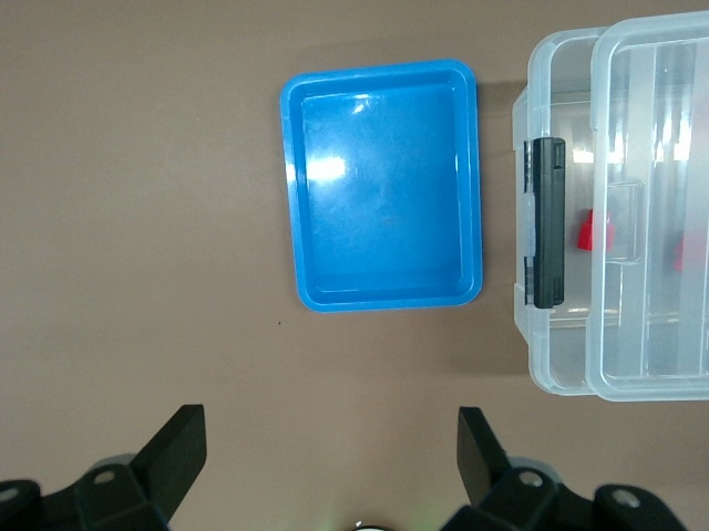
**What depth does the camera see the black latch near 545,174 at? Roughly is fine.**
About 43cm.

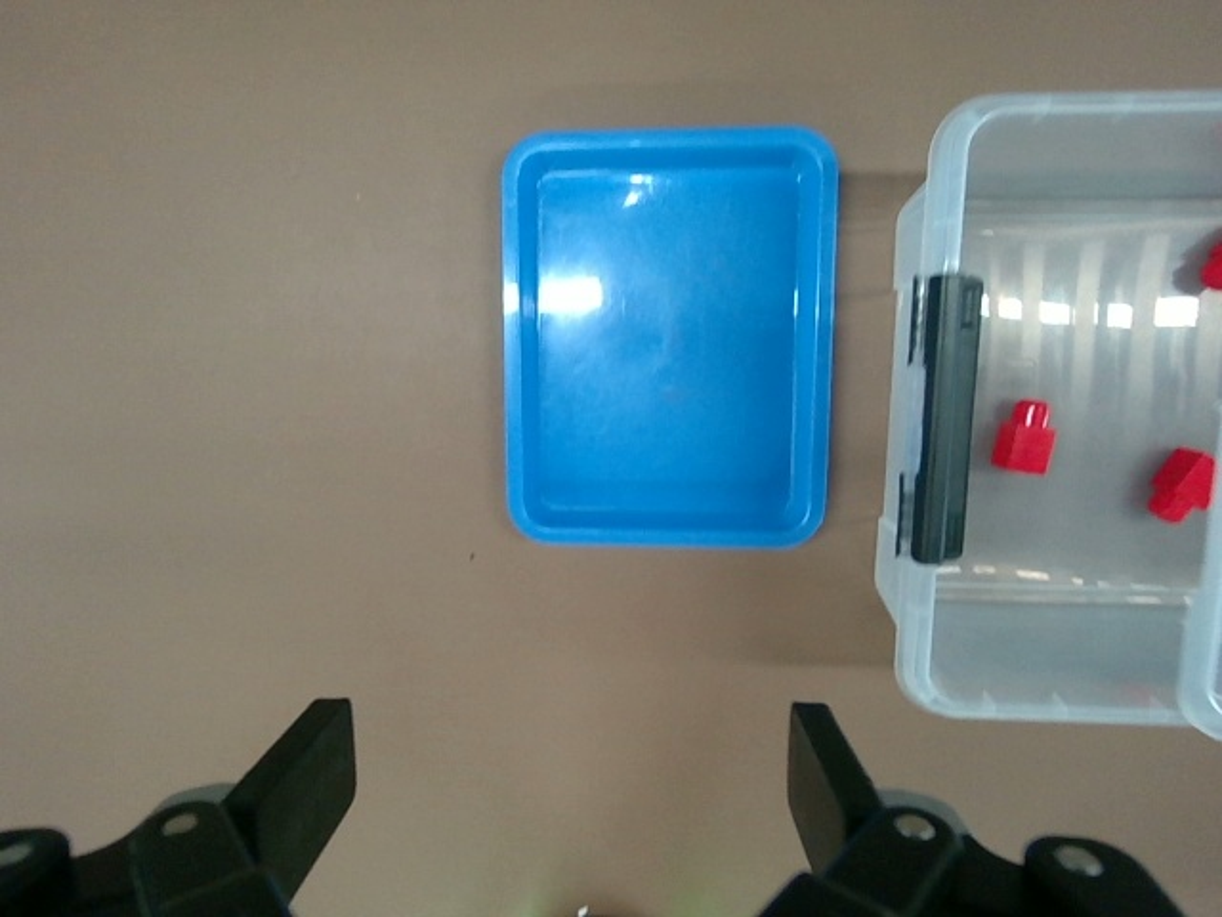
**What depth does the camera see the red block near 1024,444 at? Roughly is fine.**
About 58cm.

